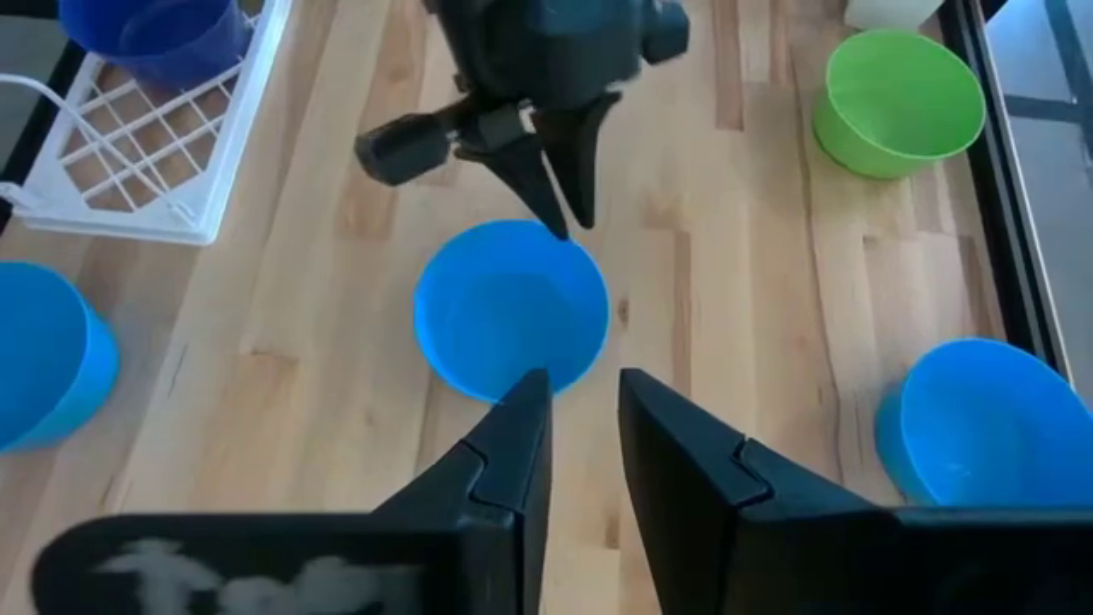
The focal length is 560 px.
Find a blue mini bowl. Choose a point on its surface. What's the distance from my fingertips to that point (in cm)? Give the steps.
Where the fingertips would meet: at (596, 400), depth ≈ 10.9 cm
Blue mini bowl: at (58, 349), depth ≈ 35.9 cm
Forward = object depth − fingertip depth = 35.9 − 10.9 = 25.0 cm
Right of the fingertips ≈ -32.5 cm
Down from the fingertips ≈ 1.0 cm
Total distance = √(forward² + right² + down²) = √(25.0² + (-32.5)² + 1.0²) = 41.0 cm
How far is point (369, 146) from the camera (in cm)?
25.2
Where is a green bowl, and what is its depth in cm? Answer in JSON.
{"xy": [900, 105], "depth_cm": 45.2}
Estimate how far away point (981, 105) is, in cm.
40.7
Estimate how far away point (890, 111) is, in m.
0.453
